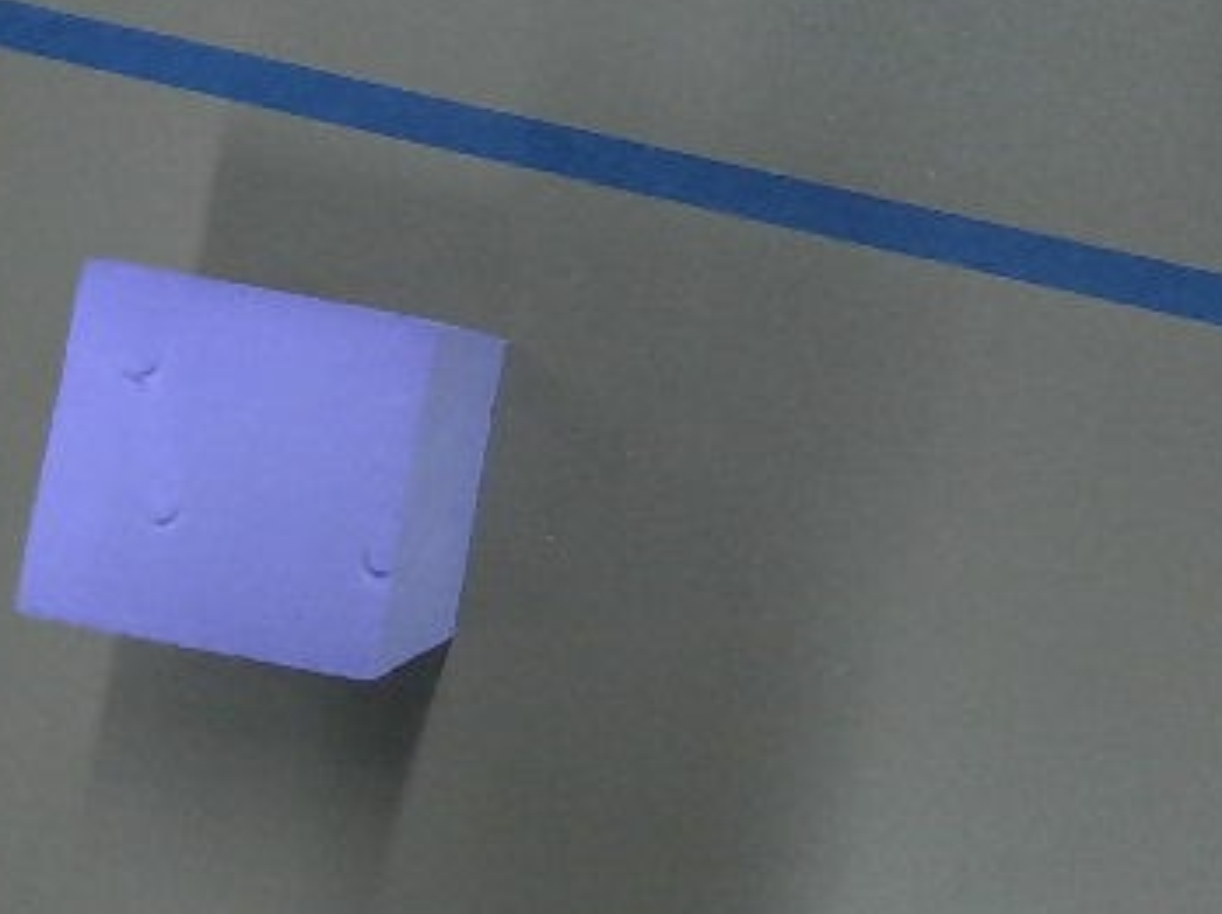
The width across the purple block seen at (260, 474) works out to 7.6 centimeters.
Seen from the camera, the purple block seen at (260, 474) lies at a depth of 26.5 centimeters.
